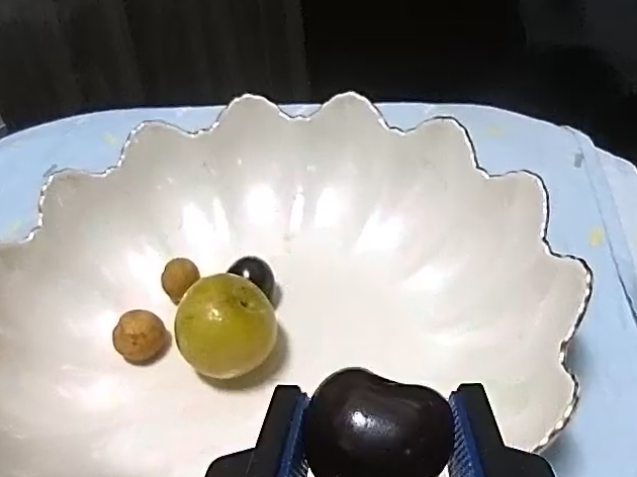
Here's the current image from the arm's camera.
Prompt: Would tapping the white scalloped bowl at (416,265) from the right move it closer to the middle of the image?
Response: yes

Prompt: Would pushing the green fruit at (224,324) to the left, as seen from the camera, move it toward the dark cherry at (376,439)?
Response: no

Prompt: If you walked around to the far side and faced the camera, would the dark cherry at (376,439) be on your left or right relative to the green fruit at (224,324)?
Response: left

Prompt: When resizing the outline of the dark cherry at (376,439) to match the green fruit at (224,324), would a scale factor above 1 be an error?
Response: no

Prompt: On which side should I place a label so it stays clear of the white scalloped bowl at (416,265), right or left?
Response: left

